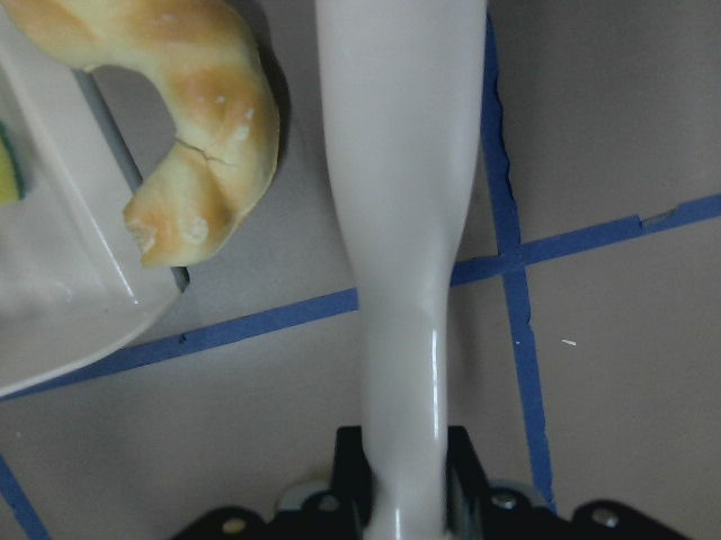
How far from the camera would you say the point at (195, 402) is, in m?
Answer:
~0.20 m
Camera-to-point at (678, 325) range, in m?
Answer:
~0.21 m
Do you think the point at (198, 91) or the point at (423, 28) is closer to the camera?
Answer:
the point at (423, 28)
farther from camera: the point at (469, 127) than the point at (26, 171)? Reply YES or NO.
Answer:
NO
